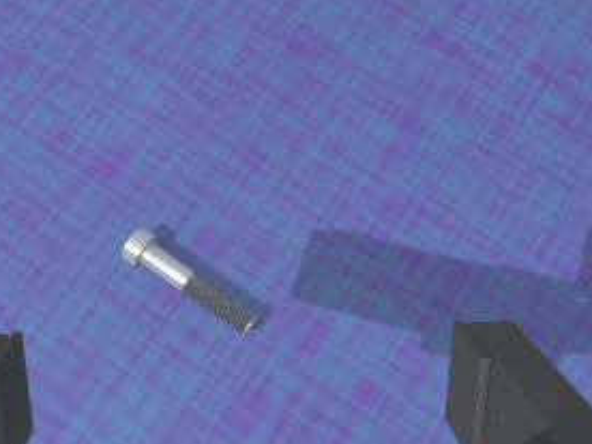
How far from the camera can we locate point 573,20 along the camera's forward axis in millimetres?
254

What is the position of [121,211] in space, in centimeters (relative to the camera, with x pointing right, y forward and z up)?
(-6.1, 23.1, 0.4)

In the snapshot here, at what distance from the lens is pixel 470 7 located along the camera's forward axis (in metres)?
0.254

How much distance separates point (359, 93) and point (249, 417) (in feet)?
0.388

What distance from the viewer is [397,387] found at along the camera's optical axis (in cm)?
22.1

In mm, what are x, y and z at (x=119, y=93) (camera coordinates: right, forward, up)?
(-64, 242, 47)

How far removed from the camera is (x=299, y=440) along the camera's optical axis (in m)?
0.216

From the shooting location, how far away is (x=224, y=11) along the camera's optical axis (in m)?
0.251

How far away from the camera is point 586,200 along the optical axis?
23.9cm

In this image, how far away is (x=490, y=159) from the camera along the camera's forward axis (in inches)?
9.48

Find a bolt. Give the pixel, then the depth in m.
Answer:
(185, 279), 0.217 m

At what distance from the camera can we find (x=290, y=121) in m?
0.241
